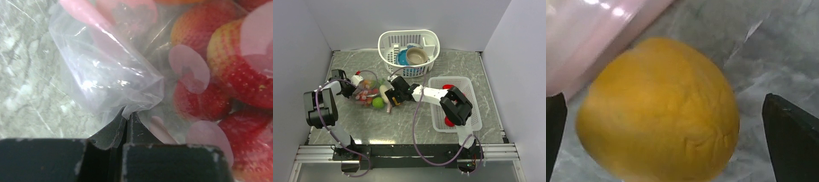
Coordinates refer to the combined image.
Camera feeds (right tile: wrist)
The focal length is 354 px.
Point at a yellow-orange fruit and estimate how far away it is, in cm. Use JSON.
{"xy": [659, 114], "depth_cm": 11.8}
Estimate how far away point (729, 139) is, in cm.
12.8
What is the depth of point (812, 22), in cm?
16.0
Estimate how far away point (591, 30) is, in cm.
16.9
